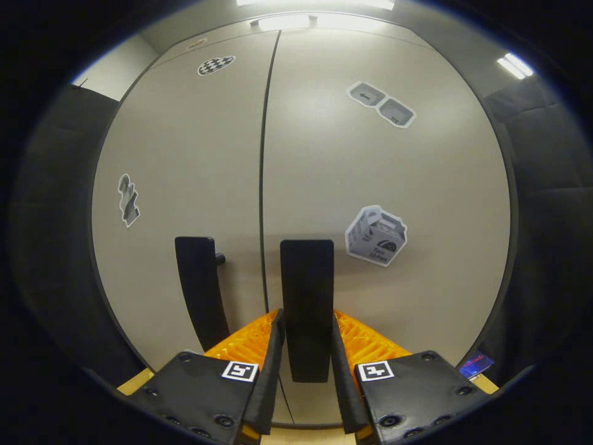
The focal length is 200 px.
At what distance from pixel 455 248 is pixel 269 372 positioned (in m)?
0.17

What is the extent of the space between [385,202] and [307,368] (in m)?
0.16

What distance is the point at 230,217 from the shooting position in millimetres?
149

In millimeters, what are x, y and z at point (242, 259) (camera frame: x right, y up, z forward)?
(-43, -33, 149)

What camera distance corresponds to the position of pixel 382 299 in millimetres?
140

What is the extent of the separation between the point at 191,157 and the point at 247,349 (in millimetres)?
172

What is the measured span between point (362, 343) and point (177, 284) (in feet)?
0.55

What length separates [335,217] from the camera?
14.1 cm

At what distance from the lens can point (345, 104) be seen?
0.14 metres

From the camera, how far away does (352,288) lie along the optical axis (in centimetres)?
14.1

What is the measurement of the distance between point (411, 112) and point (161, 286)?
308 millimetres

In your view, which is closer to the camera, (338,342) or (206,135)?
(338,342)

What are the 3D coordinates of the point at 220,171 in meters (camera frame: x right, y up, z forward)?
(-0.062, 0.047, 0.149)

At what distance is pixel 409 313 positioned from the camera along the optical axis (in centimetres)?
13.8

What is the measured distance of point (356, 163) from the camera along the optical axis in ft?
0.45

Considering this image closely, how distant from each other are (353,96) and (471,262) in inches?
8.12

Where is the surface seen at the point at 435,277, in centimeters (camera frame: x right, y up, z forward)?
(12.0, -5.3, 13.4)

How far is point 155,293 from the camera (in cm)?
16.1

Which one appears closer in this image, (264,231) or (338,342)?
(338,342)

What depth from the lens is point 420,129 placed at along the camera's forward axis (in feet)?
0.43
